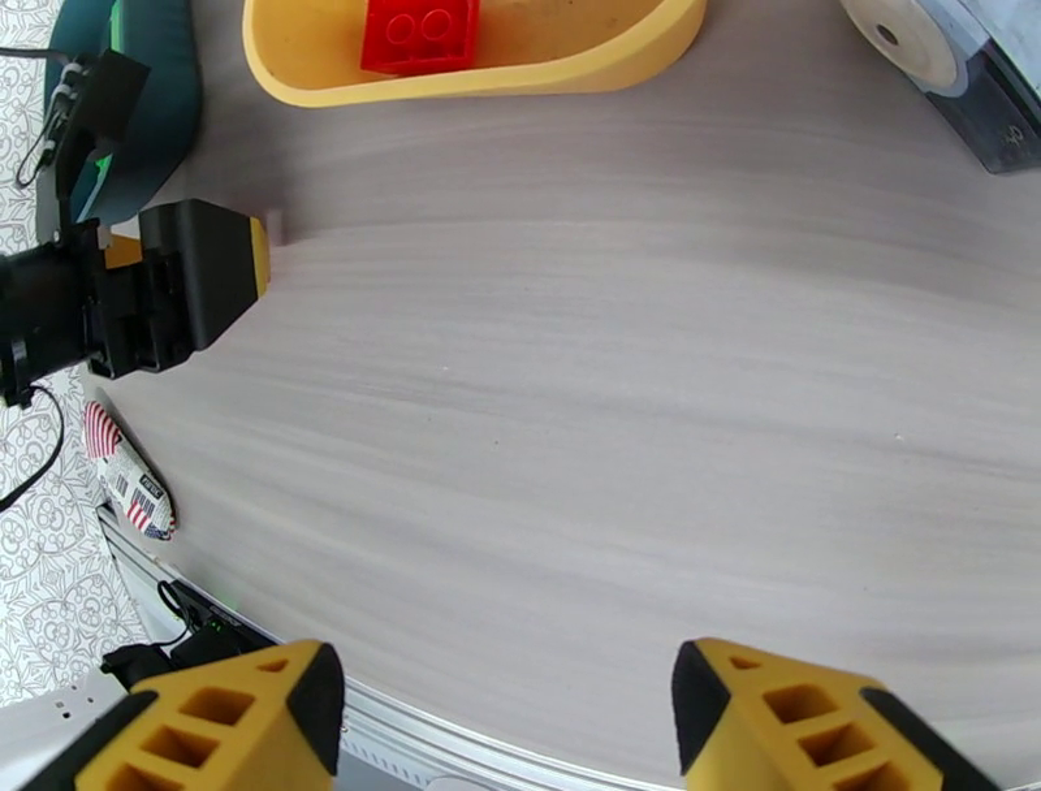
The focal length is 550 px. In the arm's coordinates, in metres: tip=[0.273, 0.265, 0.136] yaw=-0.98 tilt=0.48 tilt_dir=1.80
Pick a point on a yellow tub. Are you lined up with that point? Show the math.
Yellow tub: at (597, 57)
Where the gripper would land: (669, 442)
Gap right in the picture ≈ -0.008 m
Gap up in the picture ≈ 0.116 m
Picture right, in the arm's axes = (cos(yaw), sin(yaw)) = (cos(-0.98), sin(-0.98)) = (0.557, -0.830)
Picture up, in the arm's axes = (-sin(yaw), cos(yaw)) = (0.830, 0.557)
Move = gap right × picture right + gap up × picture up = -0.008 × (0.557, -0.830) + 0.116 × (0.830, 0.557) = (0.092, 0.071) m
New position = tip + move = (0.273, 0.265) + (0.092, 0.071) = (0.365, 0.336) m
Distance to move = √(0.092² + 0.071²) = 0.116 m
Lined up (within 0.02 m)? 0.116 ≥ 0.02, so no
